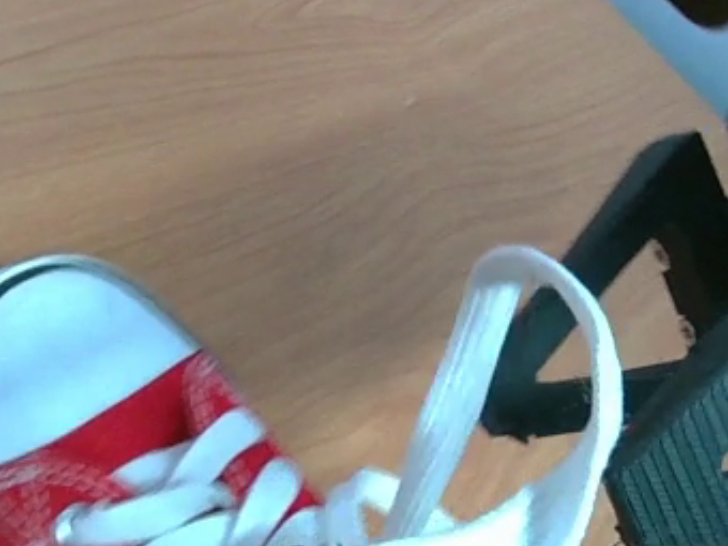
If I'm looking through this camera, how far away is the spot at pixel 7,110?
Its depth is about 11.5 inches.

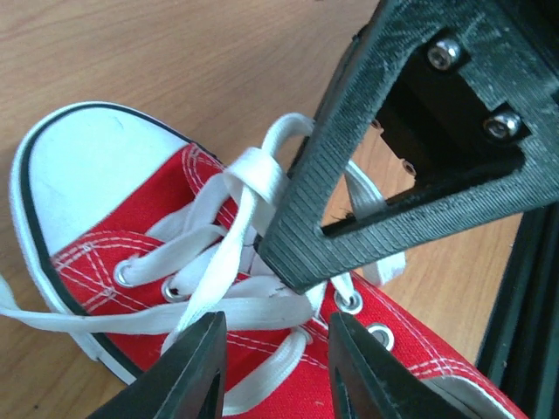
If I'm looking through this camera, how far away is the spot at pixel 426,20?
Its depth is about 2.8 inches.

